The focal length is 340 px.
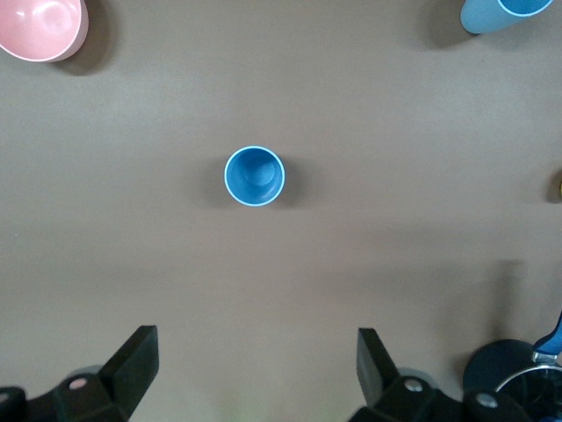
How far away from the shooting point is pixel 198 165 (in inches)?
21.44

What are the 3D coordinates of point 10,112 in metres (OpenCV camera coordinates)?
(-0.427, -0.157, 0.528)

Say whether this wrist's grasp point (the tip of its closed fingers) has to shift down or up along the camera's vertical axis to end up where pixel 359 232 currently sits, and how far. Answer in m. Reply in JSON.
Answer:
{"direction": "up", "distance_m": 0.026}

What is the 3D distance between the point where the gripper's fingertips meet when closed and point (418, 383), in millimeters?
80

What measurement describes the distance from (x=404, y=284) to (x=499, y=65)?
37.5 cm

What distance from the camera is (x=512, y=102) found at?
0.53 metres

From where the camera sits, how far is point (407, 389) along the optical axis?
0.334ft

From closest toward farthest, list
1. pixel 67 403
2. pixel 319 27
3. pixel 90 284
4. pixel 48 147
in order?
pixel 67 403 → pixel 319 27 → pixel 48 147 → pixel 90 284

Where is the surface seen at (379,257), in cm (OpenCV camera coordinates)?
(16.3, 7.5, 57.3)

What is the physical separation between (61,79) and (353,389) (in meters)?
0.72

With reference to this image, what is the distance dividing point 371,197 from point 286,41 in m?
0.27

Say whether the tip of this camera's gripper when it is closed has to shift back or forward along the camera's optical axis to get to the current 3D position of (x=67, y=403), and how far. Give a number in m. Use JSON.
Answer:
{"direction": "back", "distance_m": 0.067}

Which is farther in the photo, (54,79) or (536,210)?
(536,210)

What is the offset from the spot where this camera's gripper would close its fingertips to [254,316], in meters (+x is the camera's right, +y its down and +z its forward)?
(-0.040, 0.122, 0.430)

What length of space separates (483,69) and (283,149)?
0.33 metres

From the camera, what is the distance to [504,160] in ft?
1.78

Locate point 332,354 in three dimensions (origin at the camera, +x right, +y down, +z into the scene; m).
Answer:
(0.088, 0.256, 0.609)

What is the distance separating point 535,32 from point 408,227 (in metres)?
0.34

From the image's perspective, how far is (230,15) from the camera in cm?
50.1

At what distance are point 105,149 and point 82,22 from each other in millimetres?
179

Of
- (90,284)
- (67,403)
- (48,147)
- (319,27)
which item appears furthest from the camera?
(90,284)

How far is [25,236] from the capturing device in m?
0.57

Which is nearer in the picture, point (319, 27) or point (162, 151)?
point (319, 27)

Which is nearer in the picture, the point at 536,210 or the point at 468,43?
the point at 468,43

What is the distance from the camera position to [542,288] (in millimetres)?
584

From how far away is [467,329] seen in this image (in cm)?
59.9

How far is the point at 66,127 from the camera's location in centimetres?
53.3
